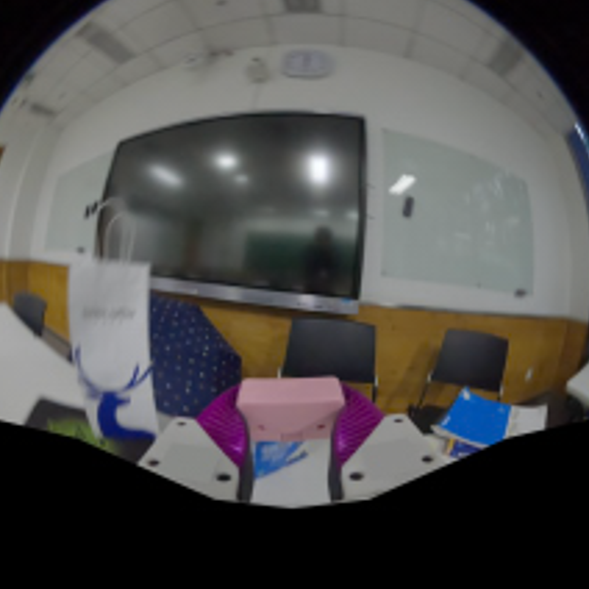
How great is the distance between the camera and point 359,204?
3.919 ft

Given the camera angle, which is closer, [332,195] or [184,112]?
[332,195]

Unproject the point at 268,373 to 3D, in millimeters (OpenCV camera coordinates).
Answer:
(-162, 490, 1444)

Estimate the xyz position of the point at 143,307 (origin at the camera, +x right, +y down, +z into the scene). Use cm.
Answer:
(-21.5, 1.9, 29.8)

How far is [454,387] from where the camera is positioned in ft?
4.52

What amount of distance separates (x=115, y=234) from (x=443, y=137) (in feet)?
8.04

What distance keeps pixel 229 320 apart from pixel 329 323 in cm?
62.8

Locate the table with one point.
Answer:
[23,390]

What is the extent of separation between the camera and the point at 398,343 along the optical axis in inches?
53.36

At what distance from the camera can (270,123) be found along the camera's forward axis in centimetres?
119.5

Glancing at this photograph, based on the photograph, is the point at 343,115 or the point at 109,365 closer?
the point at 109,365

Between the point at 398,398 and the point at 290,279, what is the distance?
1.05 m

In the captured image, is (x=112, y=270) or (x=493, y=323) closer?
(x=112, y=270)

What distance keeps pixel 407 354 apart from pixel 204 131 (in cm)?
192.3

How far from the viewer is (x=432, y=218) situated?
1270 mm

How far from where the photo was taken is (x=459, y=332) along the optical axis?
41.84 inches

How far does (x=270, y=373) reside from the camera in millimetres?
1442

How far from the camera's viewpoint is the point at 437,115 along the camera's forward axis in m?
1.18
